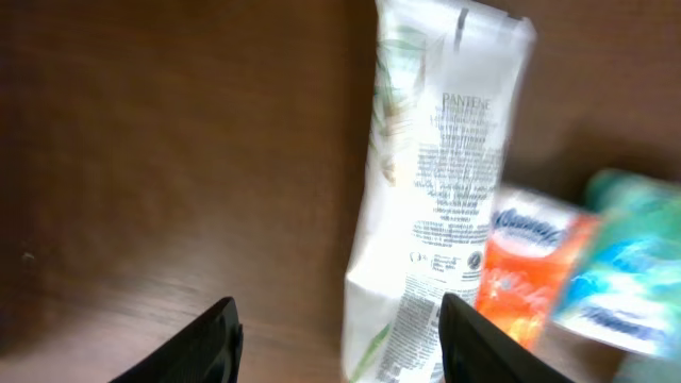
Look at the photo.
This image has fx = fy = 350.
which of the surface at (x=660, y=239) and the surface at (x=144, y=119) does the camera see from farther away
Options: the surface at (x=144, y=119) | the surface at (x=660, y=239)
the surface at (x=144, y=119)

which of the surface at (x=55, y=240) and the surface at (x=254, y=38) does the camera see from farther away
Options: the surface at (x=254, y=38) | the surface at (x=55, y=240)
the surface at (x=55, y=240)

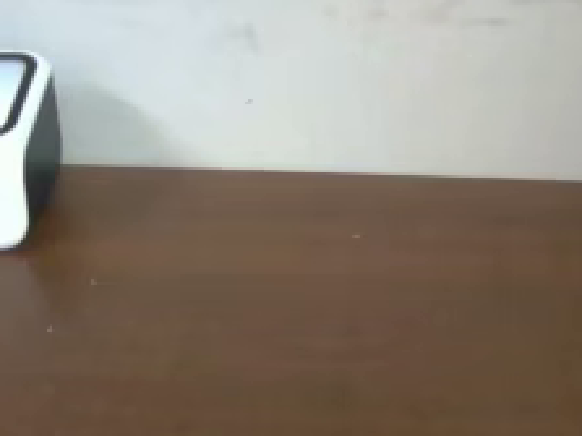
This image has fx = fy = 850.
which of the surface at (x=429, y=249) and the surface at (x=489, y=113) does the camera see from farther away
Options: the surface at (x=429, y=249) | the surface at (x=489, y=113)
the surface at (x=489, y=113)

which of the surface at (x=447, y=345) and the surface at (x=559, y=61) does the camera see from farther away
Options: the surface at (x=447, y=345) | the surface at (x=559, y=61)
the surface at (x=559, y=61)

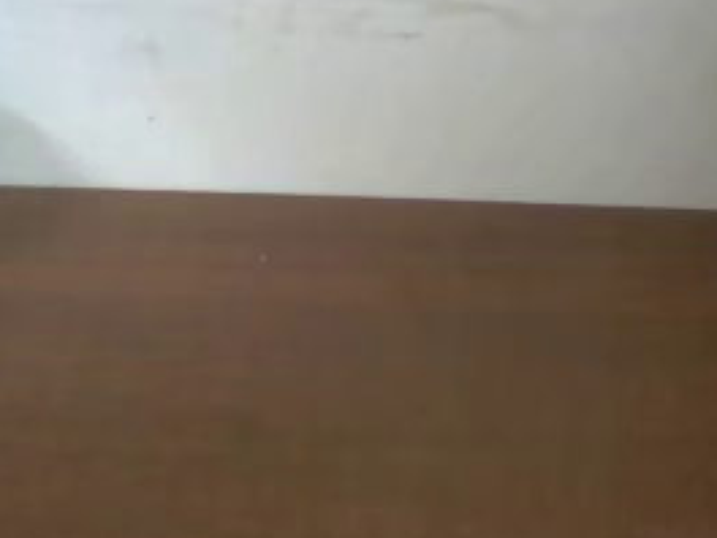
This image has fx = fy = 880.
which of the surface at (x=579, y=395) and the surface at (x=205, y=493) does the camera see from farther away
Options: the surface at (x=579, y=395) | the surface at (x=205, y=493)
the surface at (x=579, y=395)

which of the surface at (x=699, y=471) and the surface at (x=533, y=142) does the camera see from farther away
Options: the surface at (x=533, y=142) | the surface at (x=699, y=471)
the surface at (x=533, y=142)

